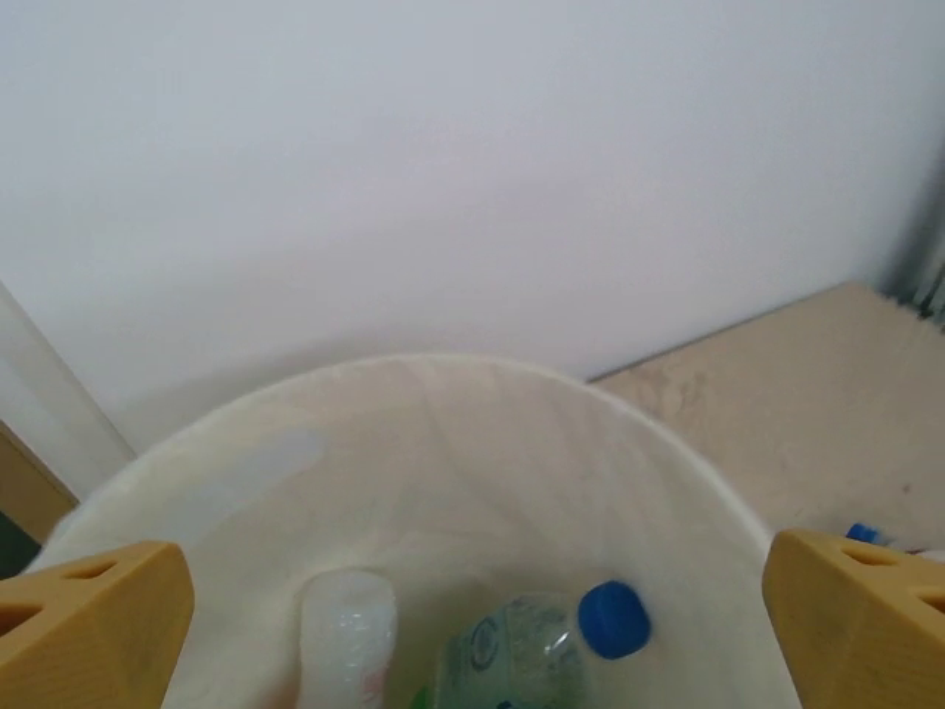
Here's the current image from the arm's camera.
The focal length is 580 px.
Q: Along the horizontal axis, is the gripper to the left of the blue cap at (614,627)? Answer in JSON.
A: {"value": true}
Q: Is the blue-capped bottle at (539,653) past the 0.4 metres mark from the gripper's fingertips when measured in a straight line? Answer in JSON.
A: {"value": false}
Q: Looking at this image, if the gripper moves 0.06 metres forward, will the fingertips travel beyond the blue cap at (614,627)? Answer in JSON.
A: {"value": false}
